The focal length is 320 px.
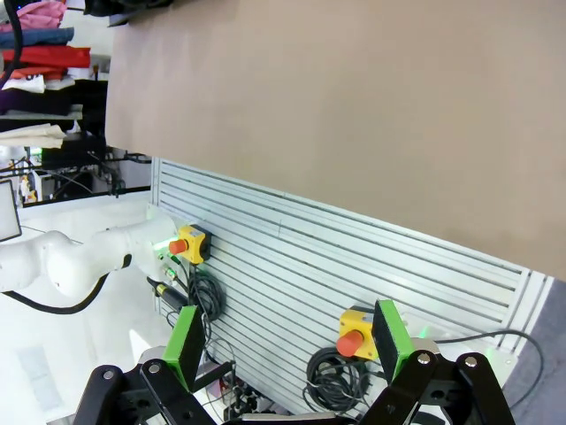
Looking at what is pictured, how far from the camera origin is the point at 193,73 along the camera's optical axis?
1.883 ft

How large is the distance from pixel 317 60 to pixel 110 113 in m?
0.700

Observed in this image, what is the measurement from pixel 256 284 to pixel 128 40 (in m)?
0.743

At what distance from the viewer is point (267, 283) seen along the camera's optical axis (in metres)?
0.738

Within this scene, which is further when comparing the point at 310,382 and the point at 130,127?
the point at 130,127

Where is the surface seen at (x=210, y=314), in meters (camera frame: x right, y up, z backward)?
(-0.202, -0.270, -0.852)

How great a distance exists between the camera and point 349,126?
406mm

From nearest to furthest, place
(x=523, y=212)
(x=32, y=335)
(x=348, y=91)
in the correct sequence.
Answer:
1. (x=523, y=212)
2. (x=348, y=91)
3. (x=32, y=335)

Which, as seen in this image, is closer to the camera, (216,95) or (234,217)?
(216,95)

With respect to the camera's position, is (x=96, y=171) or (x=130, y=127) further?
(x=96, y=171)

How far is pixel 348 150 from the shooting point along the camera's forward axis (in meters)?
0.413

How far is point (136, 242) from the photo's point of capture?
0.808m

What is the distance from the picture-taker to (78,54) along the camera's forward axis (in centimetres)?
146.0

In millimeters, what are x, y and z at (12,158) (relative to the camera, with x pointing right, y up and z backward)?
(-2479, 546, -2168)

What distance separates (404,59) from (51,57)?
1892mm

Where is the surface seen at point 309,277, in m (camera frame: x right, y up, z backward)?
(0.056, -0.124, -0.658)

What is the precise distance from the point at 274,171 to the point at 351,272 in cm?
24.8

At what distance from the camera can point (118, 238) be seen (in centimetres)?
77.6

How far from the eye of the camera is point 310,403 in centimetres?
70.7

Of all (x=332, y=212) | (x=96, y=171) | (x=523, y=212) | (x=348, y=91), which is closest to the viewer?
(x=523, y=212)

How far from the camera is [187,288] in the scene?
882 mm

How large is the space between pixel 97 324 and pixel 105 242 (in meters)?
0.623

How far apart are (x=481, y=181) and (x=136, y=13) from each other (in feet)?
2.550
